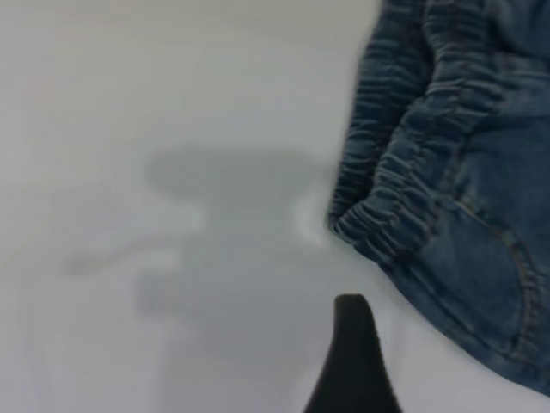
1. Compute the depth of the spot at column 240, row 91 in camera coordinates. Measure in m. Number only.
0.285
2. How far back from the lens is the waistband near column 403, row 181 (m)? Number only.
0.268
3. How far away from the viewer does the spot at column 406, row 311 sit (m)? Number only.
0.293
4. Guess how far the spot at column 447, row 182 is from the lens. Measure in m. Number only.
0.272
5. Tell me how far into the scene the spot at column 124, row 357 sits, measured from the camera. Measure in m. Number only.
0.280
